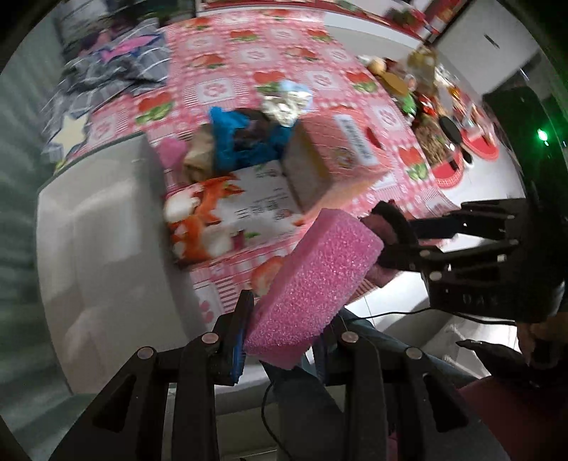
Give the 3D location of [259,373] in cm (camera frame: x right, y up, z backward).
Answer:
(-7.9, -52.7, -76.2)

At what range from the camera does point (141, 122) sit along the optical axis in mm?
305

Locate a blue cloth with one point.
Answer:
(245, 138)

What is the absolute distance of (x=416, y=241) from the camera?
14.6cm

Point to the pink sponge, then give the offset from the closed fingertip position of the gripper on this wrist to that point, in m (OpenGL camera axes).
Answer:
(312,280), offset (0.014, 0.019, 0.045)

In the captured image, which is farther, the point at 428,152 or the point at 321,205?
the point at 428,152

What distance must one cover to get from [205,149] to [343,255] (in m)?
0.230

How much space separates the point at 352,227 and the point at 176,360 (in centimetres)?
8.7

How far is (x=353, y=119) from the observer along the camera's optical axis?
7.52 inches

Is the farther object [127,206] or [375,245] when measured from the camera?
[127,206]

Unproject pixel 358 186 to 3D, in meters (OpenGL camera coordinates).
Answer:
(0.080, 0.056, -0.207)

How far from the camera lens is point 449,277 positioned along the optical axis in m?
0.085

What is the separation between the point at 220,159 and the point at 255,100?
209mm

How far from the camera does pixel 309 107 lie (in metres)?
0.372

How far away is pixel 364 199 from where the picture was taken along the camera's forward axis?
0.349 meters

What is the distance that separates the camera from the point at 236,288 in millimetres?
287

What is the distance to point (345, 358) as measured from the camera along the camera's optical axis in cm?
7.4

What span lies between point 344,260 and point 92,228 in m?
0.249
